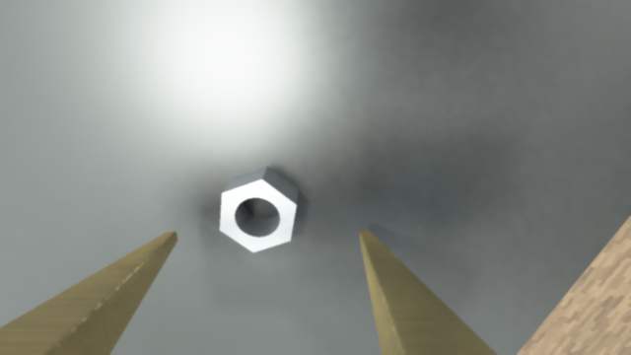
Query: How much greater is the camera distance to the spot at (587, 298) than to the nut located at (251, 225), in cm?
Result: 101.4 cm
Query: How much greater is the camera distance to the spot at (594, 199) than to the spot at (425, 70), in cm?
Result: 2.2 cm
Query: How much greater is the camera distance to the spot at (125, 349) than to the spot at (335, 248), in cm?
Result: 3.0 cm
Query: What's the depth to the spot at (448, 192), in cm?
Result: 15.6 cm
Query: What's the depth of the spot at (196, 197) in this frame, in cm?
Result: 15.8 cm
